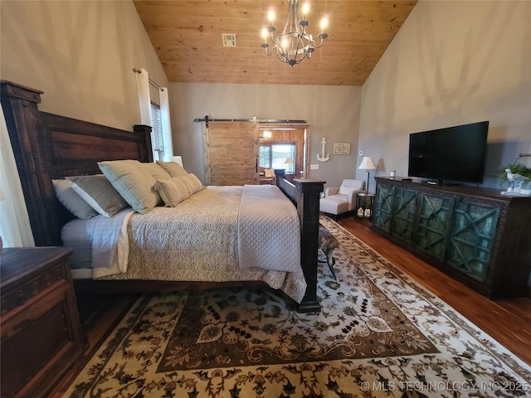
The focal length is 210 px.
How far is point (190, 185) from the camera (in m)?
2.555
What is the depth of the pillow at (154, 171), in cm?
234.0
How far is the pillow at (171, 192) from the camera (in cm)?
189.2
